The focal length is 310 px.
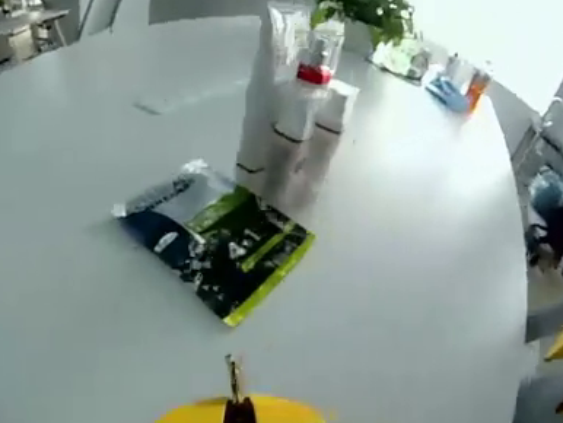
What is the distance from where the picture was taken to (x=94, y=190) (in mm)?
270

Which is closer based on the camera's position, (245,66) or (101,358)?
(101,358)

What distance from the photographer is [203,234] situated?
25.7 centimetres

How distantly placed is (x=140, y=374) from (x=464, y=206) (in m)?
0.465

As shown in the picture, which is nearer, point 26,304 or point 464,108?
point 26,304

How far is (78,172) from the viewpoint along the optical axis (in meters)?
0.283

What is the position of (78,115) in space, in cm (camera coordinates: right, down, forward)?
(-28.8, -15.2, 36.7)

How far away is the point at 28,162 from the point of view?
0.281 metres

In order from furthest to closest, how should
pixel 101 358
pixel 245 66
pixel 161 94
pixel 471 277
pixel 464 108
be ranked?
pixel 464 108 → pixel 245 66 → pixel 161 94 → pixel 471 277 → pixel 101 358

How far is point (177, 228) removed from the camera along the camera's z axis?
25.4cm

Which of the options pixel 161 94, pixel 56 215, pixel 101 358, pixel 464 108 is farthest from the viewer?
pixel 464 108

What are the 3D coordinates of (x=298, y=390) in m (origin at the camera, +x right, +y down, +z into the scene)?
(0.014, 0.120, 0.186)

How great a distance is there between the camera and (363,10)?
0.888 metres

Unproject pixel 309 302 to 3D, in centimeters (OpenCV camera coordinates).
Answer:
(2.4, 7.2, 23.9)

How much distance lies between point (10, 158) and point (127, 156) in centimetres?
17.3

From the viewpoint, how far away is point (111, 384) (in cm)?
15.5

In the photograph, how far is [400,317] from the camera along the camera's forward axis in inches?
9.76

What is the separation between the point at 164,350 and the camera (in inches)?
7.20

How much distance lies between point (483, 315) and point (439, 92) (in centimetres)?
82.5

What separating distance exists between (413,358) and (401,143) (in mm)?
379

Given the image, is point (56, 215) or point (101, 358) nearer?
point (101, 358)

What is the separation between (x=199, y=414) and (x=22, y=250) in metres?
0.243

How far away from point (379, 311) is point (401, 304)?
28 mm
